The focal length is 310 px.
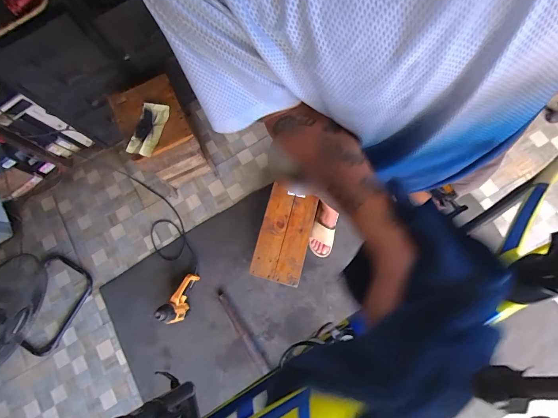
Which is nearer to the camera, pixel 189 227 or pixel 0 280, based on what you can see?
pixel 0 280

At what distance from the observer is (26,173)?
1449mm

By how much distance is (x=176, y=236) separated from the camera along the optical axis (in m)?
1.530

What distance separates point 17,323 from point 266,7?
1.430m

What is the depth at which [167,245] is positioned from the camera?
4.947 ft

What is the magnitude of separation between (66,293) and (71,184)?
21.86 inches

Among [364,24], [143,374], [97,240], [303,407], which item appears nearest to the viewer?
[364,24]

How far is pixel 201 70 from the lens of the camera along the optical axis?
0.311 m

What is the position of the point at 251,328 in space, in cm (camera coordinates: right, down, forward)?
(-12.8, 53.1, 140.3)

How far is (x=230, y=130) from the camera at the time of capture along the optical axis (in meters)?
0.378

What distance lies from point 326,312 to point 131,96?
123.4 cm

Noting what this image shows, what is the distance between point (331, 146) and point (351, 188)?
6.2 cm

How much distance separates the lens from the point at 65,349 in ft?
4.541

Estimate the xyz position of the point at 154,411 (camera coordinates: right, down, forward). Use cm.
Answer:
(-25.2, 40.6, 62.8)

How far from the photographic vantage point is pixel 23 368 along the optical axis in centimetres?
134.7

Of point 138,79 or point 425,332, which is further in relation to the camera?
point 138,79

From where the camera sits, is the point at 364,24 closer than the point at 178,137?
Yes

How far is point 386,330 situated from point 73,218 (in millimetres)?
1714

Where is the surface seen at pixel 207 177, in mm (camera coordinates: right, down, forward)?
(-370, -165, 1579)

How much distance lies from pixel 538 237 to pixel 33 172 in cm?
239.3

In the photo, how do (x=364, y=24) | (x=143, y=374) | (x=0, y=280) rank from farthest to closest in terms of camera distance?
(x=143, y=374), (x=0, y=280), (x=364, y=24)

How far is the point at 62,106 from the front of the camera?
4.415 ft

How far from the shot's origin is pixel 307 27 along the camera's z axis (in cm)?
23.1
